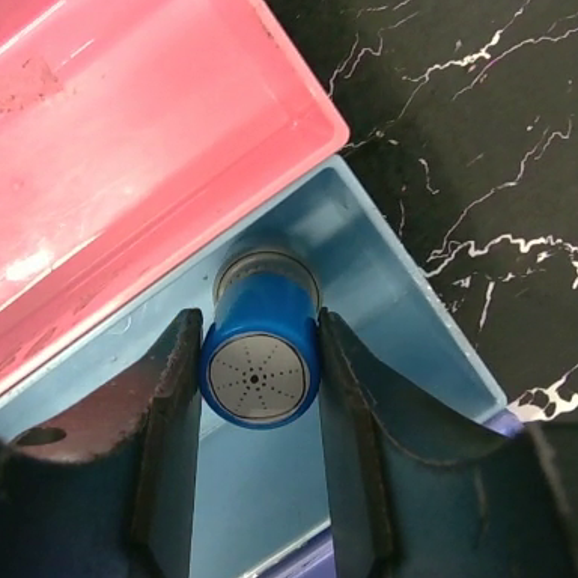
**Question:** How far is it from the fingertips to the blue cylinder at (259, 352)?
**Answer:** Close to 24 millimeters.

